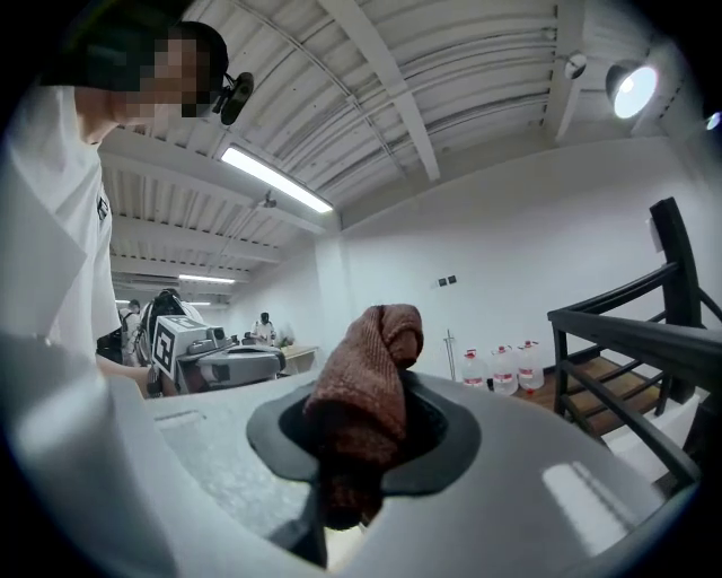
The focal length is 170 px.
Less than 70 centimetres from the camera: is that where the spot at (468, 160) is?
Answer: No.
What's the distance to the spot at (459, 374) from the camera position? I need it in cm. Roughly is fine. Spell it out.
Answer: One hundred sixty-five centimetres.
Which is the closer of the two, the spot at (495, 250) or the spot at (368, 247)?
Answer: The spot at (495, 250).
Could you estimate how far the spot at (328, 287) is from the camera? I need it in cm. Roughly is fine. Spell it out.
Answer: Two hundred forty-three centimetres.
